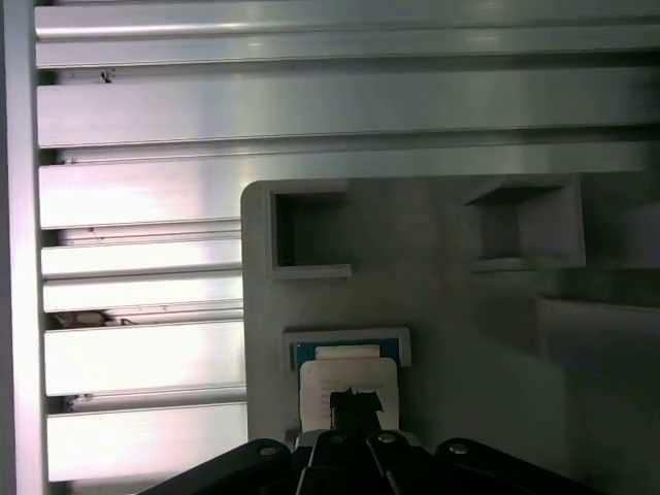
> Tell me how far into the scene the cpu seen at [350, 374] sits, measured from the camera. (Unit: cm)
18 cm
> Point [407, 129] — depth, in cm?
21 cm
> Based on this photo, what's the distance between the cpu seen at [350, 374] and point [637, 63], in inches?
9 in
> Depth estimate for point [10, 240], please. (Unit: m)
0.19 m
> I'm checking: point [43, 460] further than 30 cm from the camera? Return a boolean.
false
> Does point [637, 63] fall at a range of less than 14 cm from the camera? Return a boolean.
false
